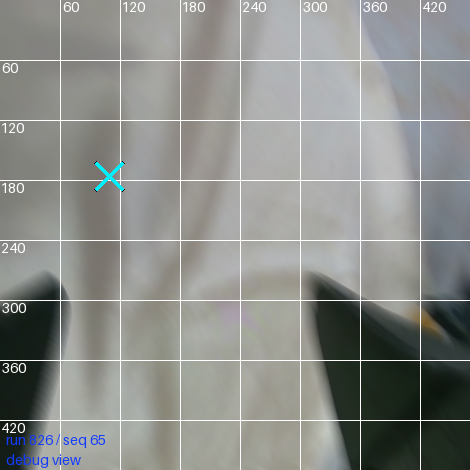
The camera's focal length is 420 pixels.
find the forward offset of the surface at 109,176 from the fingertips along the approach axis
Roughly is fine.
82 millimeters

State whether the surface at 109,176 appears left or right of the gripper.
left

